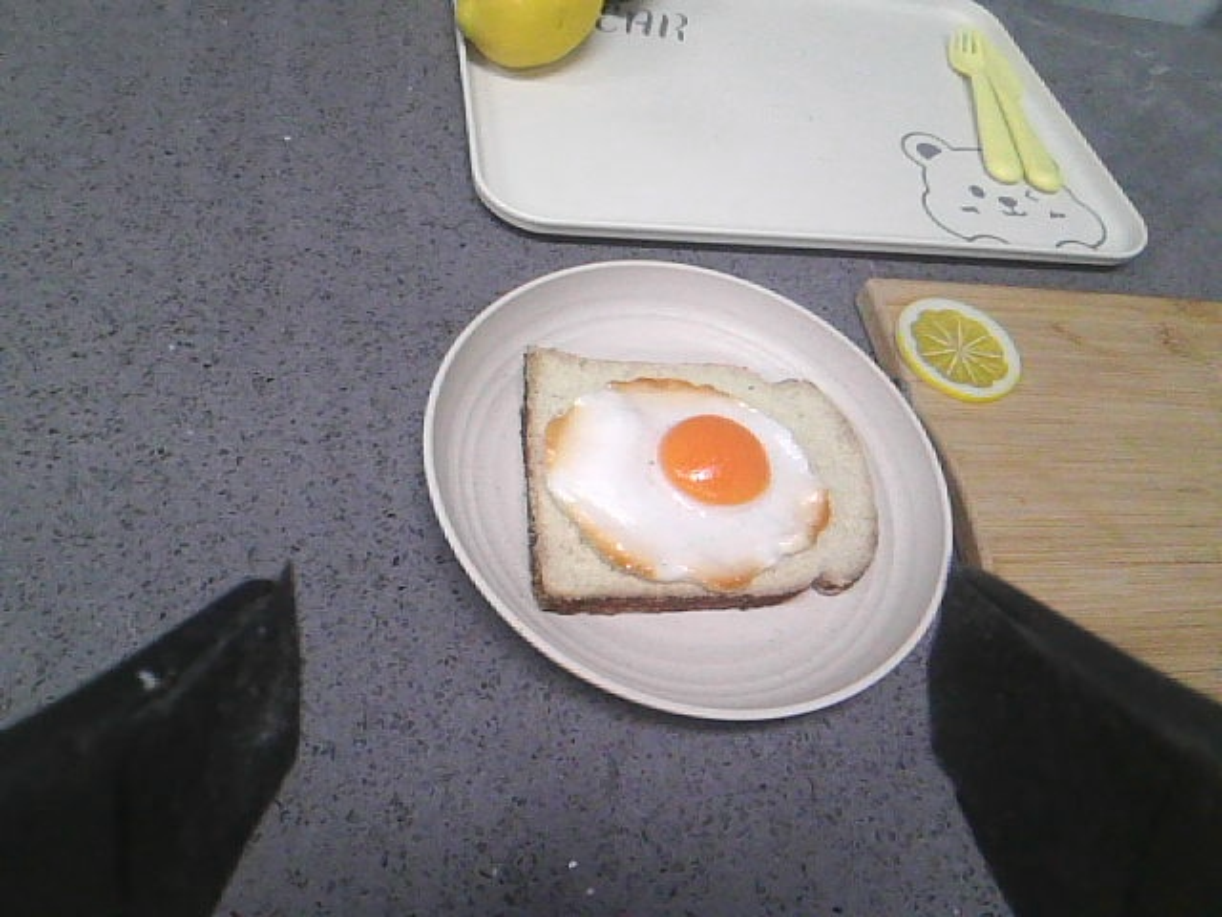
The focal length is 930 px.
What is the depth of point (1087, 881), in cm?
7.8
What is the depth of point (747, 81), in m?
0.552
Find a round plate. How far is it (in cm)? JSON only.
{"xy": [478, 383], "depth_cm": 35.8}
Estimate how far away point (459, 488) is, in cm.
32.8
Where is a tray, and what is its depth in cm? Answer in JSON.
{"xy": [766, 134], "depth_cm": 52.4}
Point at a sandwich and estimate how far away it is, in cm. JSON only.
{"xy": [695, 480], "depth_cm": 33.6}
